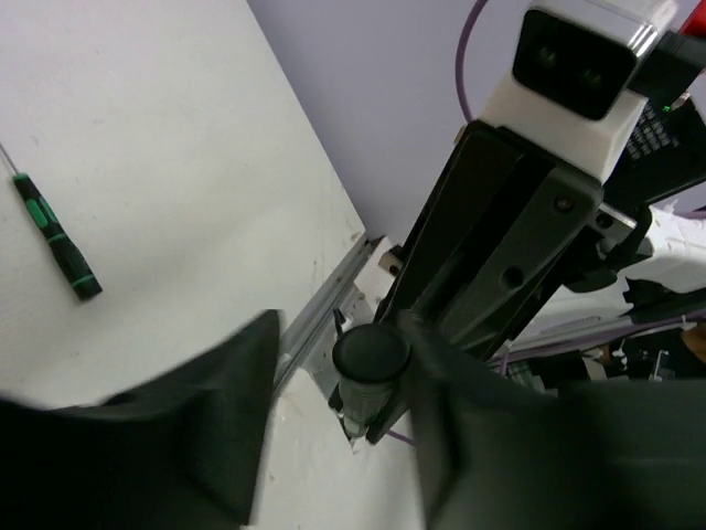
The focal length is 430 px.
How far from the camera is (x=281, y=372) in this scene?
18.66 inches

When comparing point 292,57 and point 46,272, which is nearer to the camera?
point 46,272

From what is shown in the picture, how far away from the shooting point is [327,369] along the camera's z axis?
534mm

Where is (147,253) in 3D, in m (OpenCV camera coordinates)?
(-0.182, -0.015, 0.375)

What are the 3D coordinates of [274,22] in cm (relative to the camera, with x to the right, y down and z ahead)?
(-13.6, -41.5, 71.4)

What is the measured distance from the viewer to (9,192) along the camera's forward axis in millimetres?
296

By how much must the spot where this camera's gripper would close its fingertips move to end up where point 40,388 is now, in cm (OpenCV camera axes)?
(-19.8, 5.9, 12.5)

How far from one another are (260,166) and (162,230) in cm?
20.3

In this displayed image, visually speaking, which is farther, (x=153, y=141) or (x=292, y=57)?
(x=292, y=57)

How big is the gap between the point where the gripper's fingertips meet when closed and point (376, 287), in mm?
583

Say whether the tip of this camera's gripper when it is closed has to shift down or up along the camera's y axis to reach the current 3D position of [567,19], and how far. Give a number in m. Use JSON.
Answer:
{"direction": "up", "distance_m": 0.100}

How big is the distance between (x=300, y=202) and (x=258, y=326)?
1.680ft

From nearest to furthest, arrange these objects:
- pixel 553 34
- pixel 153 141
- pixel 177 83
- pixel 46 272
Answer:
1. pixel 553 34
2. pixel 46 272
3. pixel 153 141
4. pixel 177 83

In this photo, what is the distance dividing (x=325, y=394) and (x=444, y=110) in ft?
1.577

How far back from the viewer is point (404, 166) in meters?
0.752

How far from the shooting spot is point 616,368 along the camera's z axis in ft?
2.511

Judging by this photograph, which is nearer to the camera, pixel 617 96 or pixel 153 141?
pixel 617 96

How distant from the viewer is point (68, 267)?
30.4 cm

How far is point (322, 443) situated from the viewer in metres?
0.483

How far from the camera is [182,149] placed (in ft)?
1.485

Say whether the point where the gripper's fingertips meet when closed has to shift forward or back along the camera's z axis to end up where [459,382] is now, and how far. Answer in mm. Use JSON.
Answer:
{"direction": "back", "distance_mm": 67}

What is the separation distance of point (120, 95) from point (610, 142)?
42.1 centimetres

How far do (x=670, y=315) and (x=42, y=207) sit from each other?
23.75 inches

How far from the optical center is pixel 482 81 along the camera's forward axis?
2.176 feet

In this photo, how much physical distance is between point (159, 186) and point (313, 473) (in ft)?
1.089

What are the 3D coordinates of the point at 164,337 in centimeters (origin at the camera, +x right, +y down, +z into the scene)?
(-16.2, 5.6, 36.4)

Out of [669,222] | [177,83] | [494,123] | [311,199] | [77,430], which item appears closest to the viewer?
[77,430]
